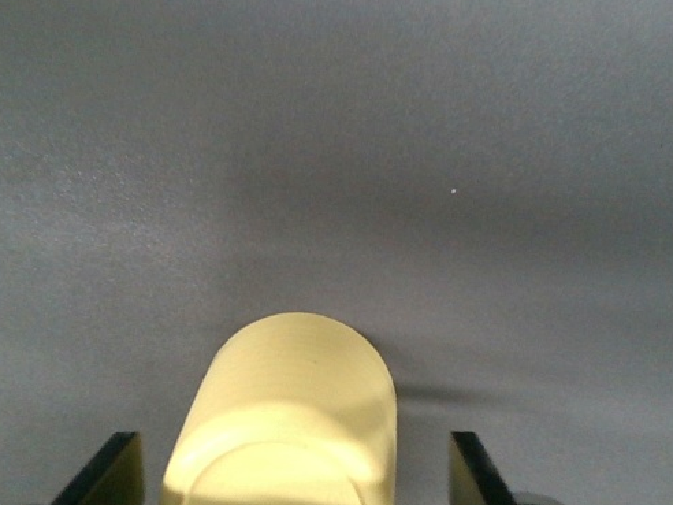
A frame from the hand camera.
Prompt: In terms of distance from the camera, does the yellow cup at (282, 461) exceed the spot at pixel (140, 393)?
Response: No.

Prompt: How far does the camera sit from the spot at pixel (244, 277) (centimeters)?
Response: 20.6 centimeters.

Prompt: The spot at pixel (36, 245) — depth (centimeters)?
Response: 20.4 centimeters.

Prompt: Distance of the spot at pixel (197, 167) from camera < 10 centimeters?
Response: No.

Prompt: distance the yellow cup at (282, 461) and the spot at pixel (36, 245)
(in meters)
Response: 0.147 meters.

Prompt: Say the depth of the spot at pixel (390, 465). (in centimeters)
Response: 13.2 centimeters.

